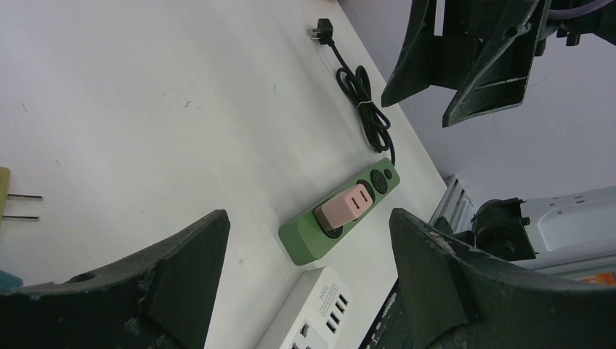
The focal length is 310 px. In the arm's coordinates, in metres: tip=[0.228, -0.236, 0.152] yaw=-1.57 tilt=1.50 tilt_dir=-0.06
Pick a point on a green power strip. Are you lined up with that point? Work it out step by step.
Green power strip: pixel (309, 243)
Where the gripper would land if it went straight down: (187, 280)
Error right in the image ≈ 0.099 m
Error up in the image ≈ 0.048 m
Image right, in the arm's axes = (cos(yaw), sin(yaw)) = (cos(-1.57), sin(-1.57)) = (0.001, -1.000)
Image up, in the arm's axes = (-sin(yaw), cos(yaw)) = (1.000, 0.001)
Move = error right × image right + error up × image up = 0.099 × (0.001, -1.000) + 0.048 × (1.000, 0.001) = (0.048, -0.099) m
Target = tip + move = (0.228, -0.236) + (0.048, -0.099) = (0.276, -0.335) m
Distance to move = √(0.048² + (-0.099)²) = 0.110 m
Lined up (within 0.02 m)? 0.110 ≥ 0.02, so no
